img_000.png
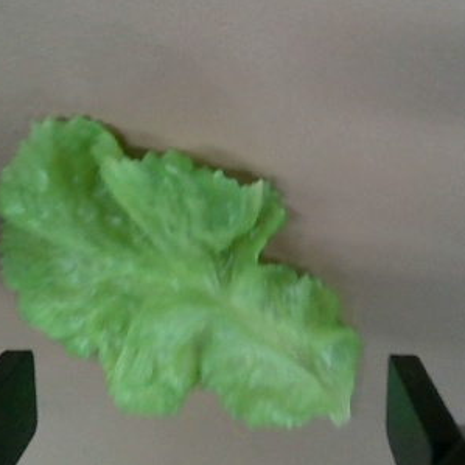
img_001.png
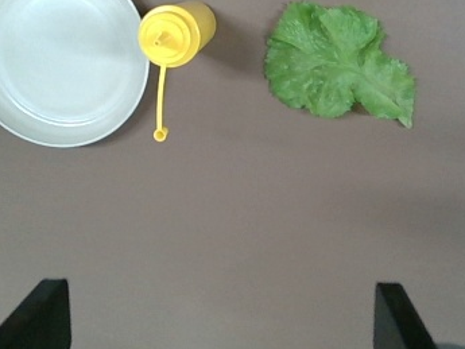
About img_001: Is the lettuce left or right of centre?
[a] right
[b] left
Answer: a
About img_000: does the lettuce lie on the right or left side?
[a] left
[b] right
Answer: a
